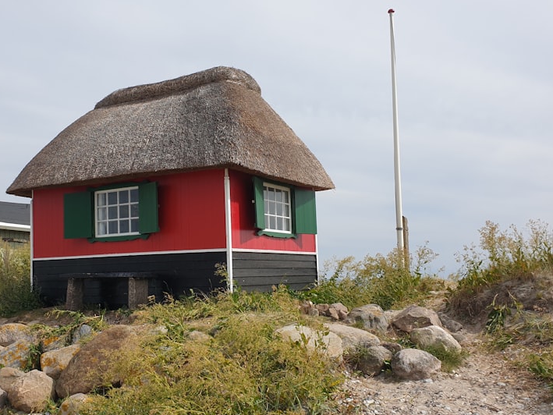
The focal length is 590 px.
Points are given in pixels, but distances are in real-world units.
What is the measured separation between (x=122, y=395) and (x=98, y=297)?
665 cm

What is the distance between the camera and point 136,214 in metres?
11.0

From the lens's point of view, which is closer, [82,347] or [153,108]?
[82,347]

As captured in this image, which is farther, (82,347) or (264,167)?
(264,167)

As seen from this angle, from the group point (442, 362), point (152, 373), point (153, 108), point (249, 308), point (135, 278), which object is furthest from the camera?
point (153, 108)

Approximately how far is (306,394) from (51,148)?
9.16 meters

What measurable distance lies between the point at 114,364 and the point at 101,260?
20.5 feet

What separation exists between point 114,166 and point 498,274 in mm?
6743

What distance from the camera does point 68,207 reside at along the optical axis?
11.5 meters

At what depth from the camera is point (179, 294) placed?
10.5 metres

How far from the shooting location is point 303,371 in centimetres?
523

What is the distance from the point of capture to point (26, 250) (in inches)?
628

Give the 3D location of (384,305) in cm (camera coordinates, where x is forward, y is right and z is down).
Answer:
(996, 178, 162)

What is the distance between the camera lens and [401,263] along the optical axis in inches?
430

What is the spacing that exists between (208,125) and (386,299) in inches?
169

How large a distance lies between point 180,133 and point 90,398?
20.3 ft

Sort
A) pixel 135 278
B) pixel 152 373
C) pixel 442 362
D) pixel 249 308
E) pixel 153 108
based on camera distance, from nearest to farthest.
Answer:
1. pixel 152 373
2. pixel 442 362
3. pixel 249 308
4. pixel 135 278
5. pixel 153 108

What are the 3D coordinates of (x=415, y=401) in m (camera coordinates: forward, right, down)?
(5.63, 1.29, 1.81)

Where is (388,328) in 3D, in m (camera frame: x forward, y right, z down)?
(8.12, 1.49, 1.63)

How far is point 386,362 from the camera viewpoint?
21.0 ft

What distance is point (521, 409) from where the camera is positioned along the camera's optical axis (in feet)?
18.3

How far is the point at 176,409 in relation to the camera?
450cm

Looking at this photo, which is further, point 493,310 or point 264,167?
point 264,167
